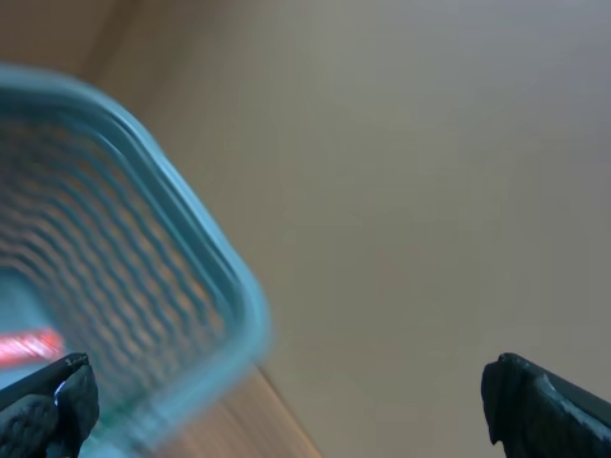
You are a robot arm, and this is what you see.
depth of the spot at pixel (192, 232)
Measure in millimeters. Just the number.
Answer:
385
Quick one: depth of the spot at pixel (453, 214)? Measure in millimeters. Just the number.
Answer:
525
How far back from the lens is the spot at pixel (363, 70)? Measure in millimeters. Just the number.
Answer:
545
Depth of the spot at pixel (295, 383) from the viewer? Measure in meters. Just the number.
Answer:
0.680
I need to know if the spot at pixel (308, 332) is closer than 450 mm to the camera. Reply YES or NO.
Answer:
NO
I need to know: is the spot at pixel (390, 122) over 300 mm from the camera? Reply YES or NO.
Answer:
YES
